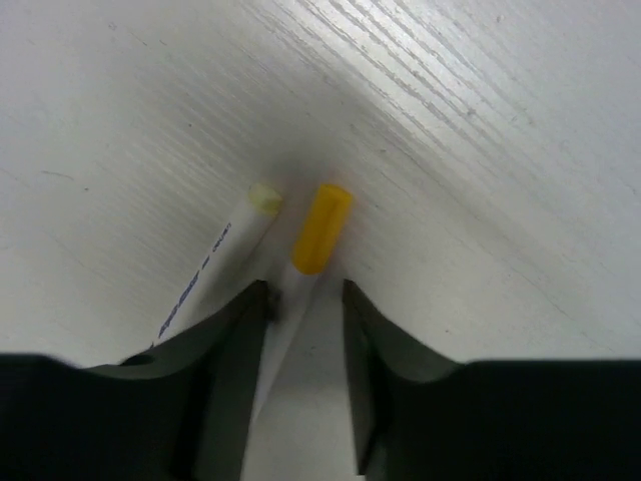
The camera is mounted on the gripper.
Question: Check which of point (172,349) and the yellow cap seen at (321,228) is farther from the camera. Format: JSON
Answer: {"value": "yellow cap seen at (321,228)"}

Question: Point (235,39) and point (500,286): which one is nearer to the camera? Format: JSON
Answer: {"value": "point (235,39)"}

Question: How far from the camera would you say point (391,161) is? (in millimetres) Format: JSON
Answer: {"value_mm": 132}

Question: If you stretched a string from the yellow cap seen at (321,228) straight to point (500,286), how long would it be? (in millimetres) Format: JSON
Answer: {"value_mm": 72}

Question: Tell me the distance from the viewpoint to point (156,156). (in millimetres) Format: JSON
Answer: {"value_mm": 133}

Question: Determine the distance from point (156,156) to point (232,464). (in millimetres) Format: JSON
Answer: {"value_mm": 98}

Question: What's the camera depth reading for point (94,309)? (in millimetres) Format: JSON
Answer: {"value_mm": 155}

